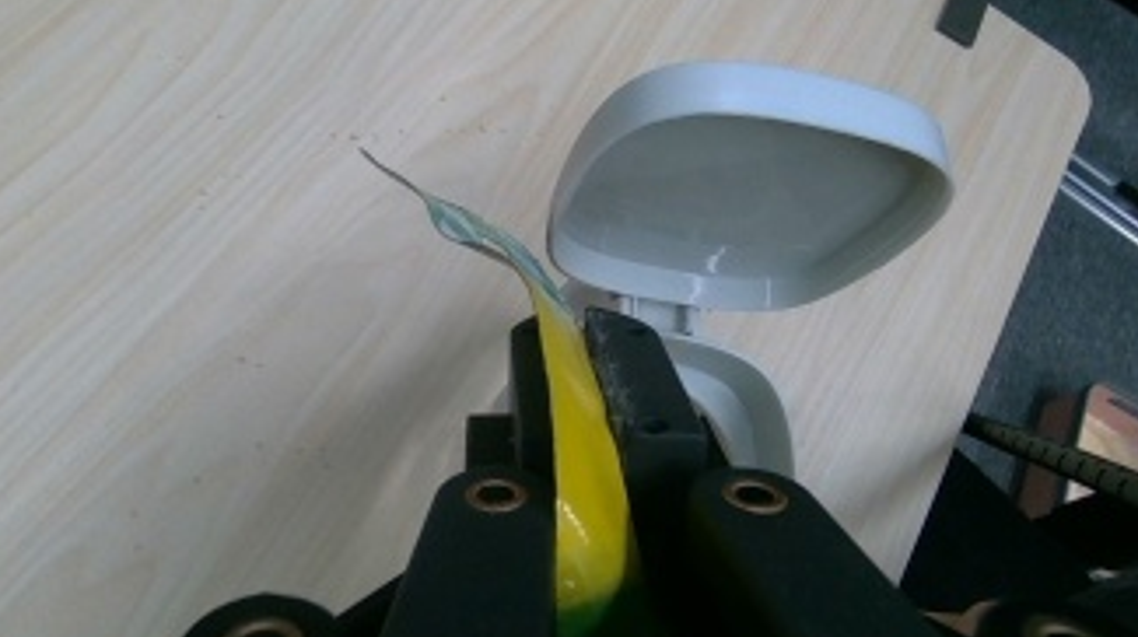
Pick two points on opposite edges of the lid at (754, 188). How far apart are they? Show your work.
True span ≈ 7.5 cm
Endpoints: (569, 162), (940, 215)
Span in the image = sqrt((940 - 569)^2 + (215 - 162)^2) = 375 px
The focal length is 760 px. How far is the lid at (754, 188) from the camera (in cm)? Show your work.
Depth = focal length * true span / span in the image = 760 * 7.5 / 375 = 15.2 cm
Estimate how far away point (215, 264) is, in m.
0.284
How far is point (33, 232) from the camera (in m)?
0.275
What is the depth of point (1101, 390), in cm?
99.4
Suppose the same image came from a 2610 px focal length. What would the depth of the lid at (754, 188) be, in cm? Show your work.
Depth = focal length * true span / span in the image = 2610 * 7.5 / 375 = 52.2 cm
